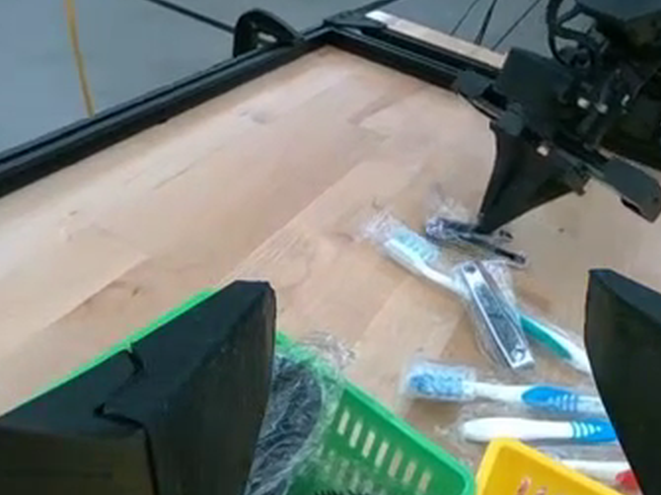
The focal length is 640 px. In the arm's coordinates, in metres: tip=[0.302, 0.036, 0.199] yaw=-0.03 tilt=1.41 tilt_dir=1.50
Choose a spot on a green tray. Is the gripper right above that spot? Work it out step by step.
Green tray: at (377, 460)
Spot straight below the gripper: below the picture
Gap right in the picture ≈ 0.028 m
Gap up in the picture ≈ 0.088 m
Picture right, in the arm's axes = (cos(yaw), sin(yaw)) = (cos(-0.03), sin(-0.03)) = (1.000, -0.030)
Picture up, in the arm's axes = (-sin(yaw), cos(yaw)) = (0.030, 1.000)
Move = gap right × picture right + gap up × picture up = 0.028 × (1.000, -0.030) + 0.088 × (0.030, 1.000) = (0.031, 0.087) m
Goal = tip + move = (0.302, 0.036) + (0.031, 0.087) = (0.333, 0.123) m
Distance to move = √(0.031² + 0.087²) = 0.092 m
Lined up (within 0.02 m)? 0.092 ≥ 0.02, so no
